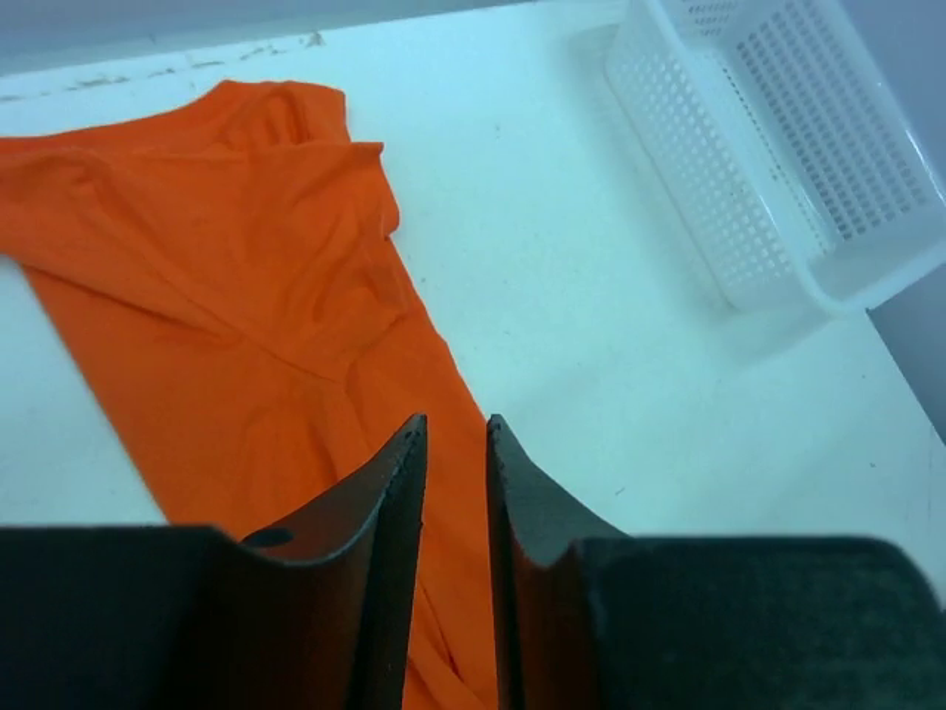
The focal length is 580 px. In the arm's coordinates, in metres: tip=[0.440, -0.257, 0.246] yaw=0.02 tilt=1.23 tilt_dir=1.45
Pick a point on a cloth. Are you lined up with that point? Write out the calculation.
Cloth: pixel (204, 252)
Where the gripper would land if lowered vertically: (324, 524)
Gap right in the image ≈ -0.089 m
Gap up in the image ≈ 0.157 m
Image right, in the arm's axes = (cos(yaw), sin(yaw)) = (cos(0.02), sin(0.02)) = (1.000, 0.020)
Image up, in the arm's axes = (-sin(yaw), cos(yaw)) = (-0.020, 1.000)
Move = gap right * image right + gap up * image up = -0.089 * (1.000, 0.020) + 0.157 * (-0.020, 1.000) = (-0.092, 0.155) m
Goal = tip + move = (0.440, -0.257) + (-0.092, 0.155) = (0.348, -0.102) m
Length of the move = sqrt((-0.092)^2 + 0.155^2) = 0.180 m
Lined up (within 0.02 m)? 0.180 >= 0.02, so no
